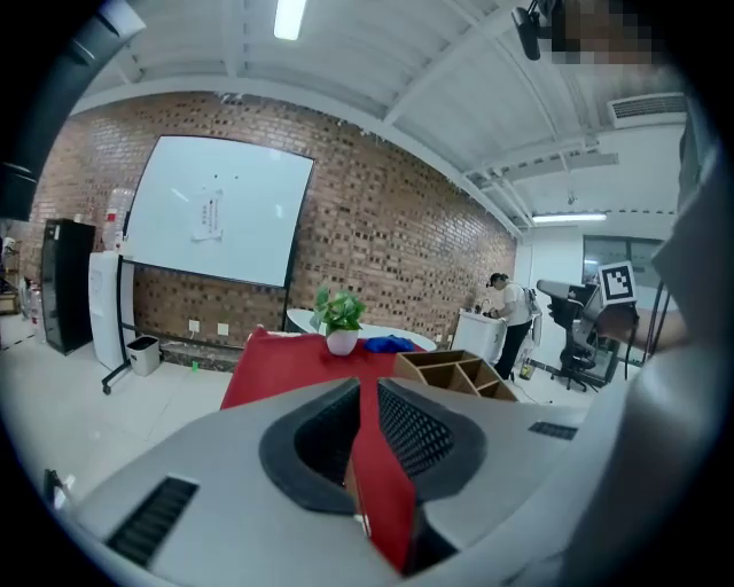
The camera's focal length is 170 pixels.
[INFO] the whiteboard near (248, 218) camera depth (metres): 1.11
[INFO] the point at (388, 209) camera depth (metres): 2.03
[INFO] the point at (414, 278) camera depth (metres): 2.37
